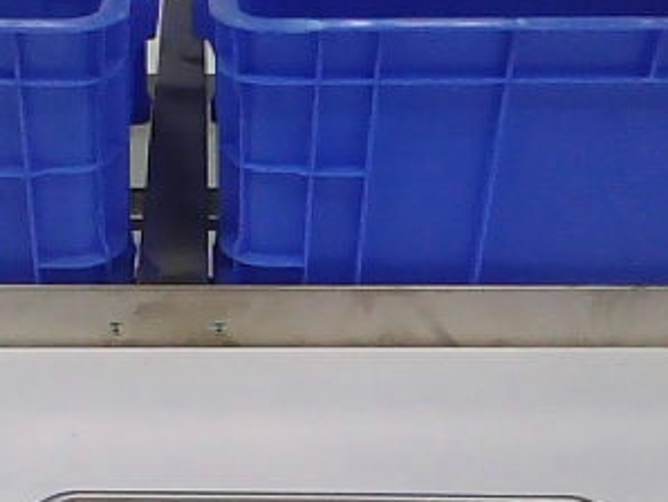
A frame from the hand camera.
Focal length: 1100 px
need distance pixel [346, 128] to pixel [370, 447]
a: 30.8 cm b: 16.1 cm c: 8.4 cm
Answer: b
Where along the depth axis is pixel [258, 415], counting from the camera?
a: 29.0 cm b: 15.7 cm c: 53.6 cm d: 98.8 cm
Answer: c
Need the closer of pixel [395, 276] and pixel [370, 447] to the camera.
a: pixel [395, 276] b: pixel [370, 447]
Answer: b
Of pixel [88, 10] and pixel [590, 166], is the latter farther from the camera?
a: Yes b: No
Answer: b
